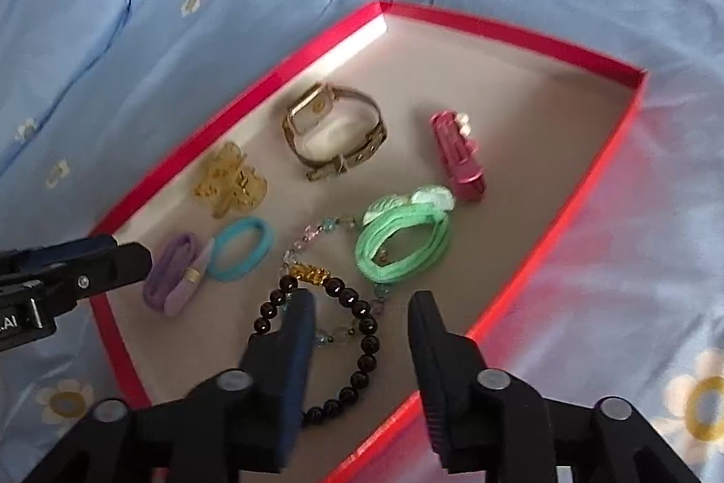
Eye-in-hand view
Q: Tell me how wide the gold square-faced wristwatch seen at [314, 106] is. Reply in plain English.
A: From the image, the width of the gold square-faced wristwatch seen at [314, 106] is estimated at 61 millimeters.
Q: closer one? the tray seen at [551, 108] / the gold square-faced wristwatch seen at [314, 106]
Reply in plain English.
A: In the depth comparison of the tray seen at [551, 108] and the gold square-faced wristwatch seen at [314, 106], the closer one is the tray.
